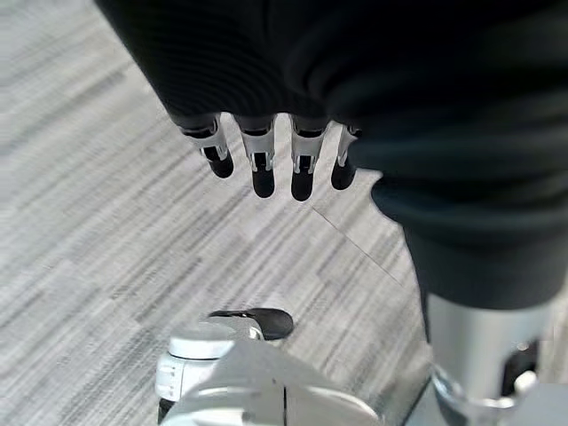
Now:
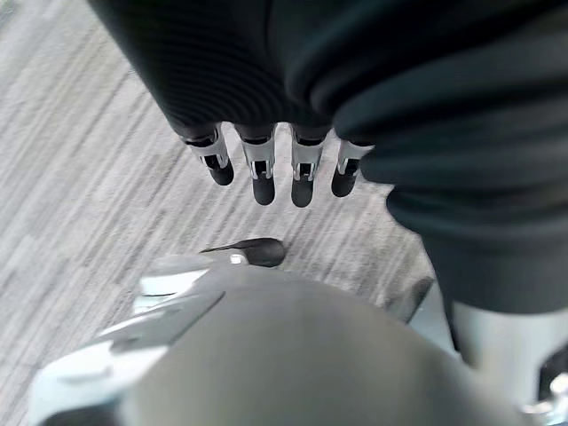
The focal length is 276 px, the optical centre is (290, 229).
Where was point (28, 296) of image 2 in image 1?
[36, 321]
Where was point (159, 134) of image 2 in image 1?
[210, 194]
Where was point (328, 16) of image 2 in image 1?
on the gripper
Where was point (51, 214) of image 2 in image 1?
[91, 243]
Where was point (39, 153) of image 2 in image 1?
[100, 188]
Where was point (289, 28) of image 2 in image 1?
on the gripper
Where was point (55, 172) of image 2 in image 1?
[108, 207]
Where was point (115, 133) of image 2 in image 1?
[173, 186]
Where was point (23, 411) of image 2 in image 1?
out of view
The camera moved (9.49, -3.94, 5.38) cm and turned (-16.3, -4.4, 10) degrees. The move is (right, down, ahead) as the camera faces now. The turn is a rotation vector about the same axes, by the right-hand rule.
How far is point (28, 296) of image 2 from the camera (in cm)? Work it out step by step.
Match in image 1: (36, 321)
Lens distortion: small
With the camera's turn undone = (36, 321) rotated by (16.3, 4.4, -10) degrees = (98, 272)
Parallax in x = 98 - 28 = 70 px
Pixels from centre = 98 - 290 = -192 px
Depth = (focal length * move right - pixels from centre * move ahead) / parallax = (276 * 9.49 - (-192) * 5.38) / 70 = (2619.24 - (-1032.96)) / 70 = 3652.2 / 70 = 52.2 cm
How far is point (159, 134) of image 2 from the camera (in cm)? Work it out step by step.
Match in image 1: (210, 194)
Lens distortion: small
With the camera's turn undone = (210, 194) rotated by (16.3, 4.4, -10) degrees = (215, 125)
Parallax in x = 215 - 159 = 56 px
Pixels from centre = 215 - 290 = -75 px
Depth = (focal length * move right - pixels from centre * move ahead) / parallax = (276 * 9.49 - (-75) * 5.38) / 56 = (2619.24 - (-403.5)) / 56 = 3022.74 / 56 = 54.0 cm
